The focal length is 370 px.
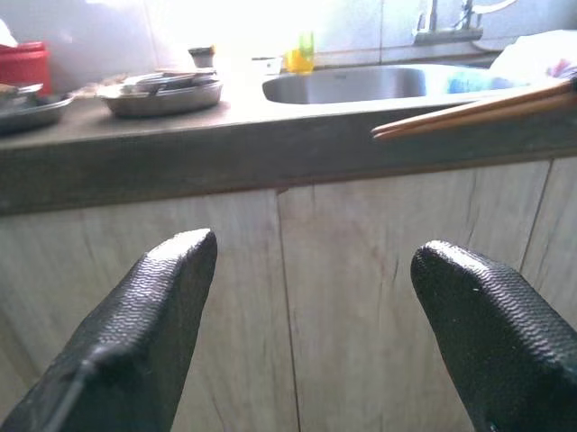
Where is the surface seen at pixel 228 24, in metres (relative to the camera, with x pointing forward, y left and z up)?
(0.860, 0.147, 0.450)

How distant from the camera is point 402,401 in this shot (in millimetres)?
726

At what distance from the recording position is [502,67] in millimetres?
665

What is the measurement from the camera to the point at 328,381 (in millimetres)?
669

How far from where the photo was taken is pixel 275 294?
55.5cm

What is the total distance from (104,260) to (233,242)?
17.8 cm

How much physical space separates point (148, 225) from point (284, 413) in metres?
0.471

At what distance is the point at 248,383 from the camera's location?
0.651m

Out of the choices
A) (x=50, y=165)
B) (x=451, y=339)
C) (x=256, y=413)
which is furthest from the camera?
(x=256, y=413)

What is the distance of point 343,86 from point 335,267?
52.5 centimetres

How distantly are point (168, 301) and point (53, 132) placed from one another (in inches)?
19.19

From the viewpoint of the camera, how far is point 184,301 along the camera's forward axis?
75mm

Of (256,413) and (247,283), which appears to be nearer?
(247,283)

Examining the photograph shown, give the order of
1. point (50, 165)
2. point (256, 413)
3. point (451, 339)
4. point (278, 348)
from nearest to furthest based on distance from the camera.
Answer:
point (451, 339)
point (50, 165)
point (278, 348)
point (256, 413)

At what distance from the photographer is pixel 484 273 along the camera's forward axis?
0.078 metres

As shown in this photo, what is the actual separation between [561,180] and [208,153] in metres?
0.482

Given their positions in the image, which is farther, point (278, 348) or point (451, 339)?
point (278, 348)

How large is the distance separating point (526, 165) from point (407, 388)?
468mm

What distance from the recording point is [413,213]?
0.508 metres

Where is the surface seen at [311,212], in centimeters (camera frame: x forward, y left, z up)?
(49.2, -2.8, 0.3)

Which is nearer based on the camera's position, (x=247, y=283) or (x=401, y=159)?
(x=401, y=159)

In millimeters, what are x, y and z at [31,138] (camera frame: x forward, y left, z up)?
(435, 310, 92)

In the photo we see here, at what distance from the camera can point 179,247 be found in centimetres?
8.4
